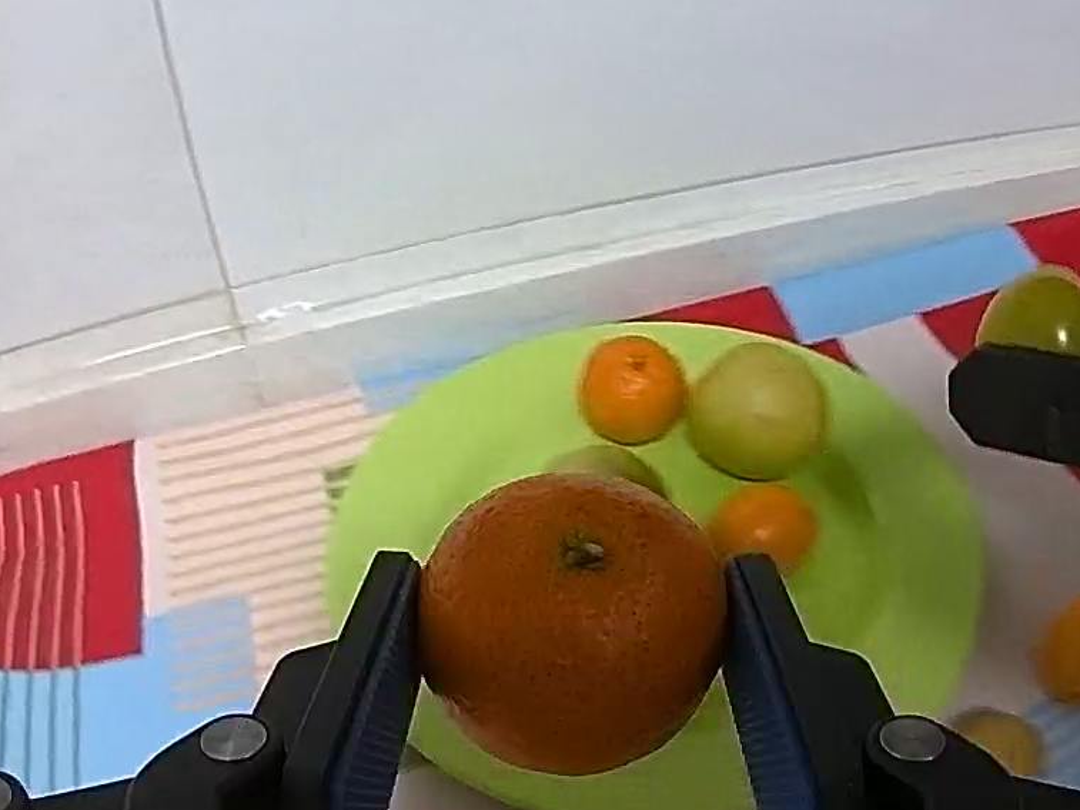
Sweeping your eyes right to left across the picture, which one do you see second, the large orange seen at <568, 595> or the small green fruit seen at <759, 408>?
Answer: the large orange
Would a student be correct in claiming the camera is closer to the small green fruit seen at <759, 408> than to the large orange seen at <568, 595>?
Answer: no
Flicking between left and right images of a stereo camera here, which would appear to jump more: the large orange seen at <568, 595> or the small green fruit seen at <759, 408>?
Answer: the large orange
